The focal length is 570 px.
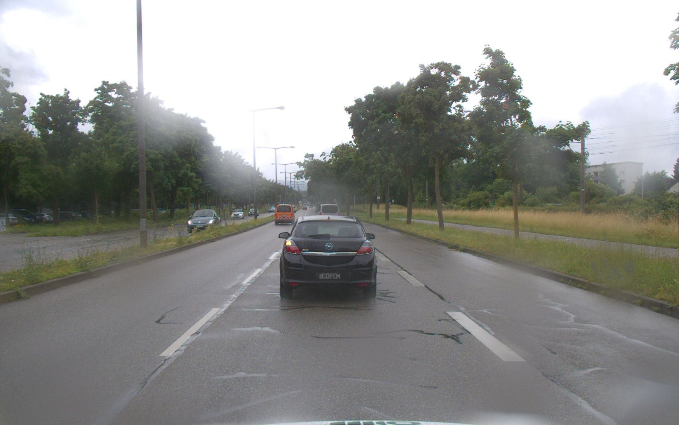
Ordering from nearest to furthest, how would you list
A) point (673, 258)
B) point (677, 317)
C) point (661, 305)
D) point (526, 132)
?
point (677, 317) < point (661, 305) < point (673, 258) < point (526, 132)

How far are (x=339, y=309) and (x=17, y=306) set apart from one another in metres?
5.03

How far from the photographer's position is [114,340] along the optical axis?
6684mm

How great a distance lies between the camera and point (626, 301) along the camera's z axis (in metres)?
10.2

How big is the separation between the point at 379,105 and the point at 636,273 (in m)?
33.9

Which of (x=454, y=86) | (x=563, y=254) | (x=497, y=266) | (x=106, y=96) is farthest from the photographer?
(x=106, y=96)

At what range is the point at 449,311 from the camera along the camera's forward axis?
9.01 m

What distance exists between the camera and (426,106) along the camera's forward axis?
31.8 m

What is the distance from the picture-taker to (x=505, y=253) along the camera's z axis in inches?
715

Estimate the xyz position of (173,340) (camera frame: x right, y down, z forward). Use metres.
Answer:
(-2.03, 1.48, 6.78)

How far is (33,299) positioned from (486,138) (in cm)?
1639

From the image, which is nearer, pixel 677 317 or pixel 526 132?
pixel 677 317

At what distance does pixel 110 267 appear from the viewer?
13.7m

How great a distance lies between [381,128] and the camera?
42758 mm

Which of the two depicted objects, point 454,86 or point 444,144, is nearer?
point 444,144

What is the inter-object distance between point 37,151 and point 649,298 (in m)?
55.1

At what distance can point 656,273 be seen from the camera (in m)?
10.7

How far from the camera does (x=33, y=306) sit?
29.8 feet

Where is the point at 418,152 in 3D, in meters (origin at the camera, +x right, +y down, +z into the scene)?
(5.35, -3.95, 41.88)

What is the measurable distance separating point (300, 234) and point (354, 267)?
3.24 ft

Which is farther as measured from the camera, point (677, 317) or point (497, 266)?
point (497, 266)

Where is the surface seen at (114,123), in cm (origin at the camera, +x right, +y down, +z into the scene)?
(-2379, -847, 5899)

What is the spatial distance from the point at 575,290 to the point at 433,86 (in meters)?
21.6
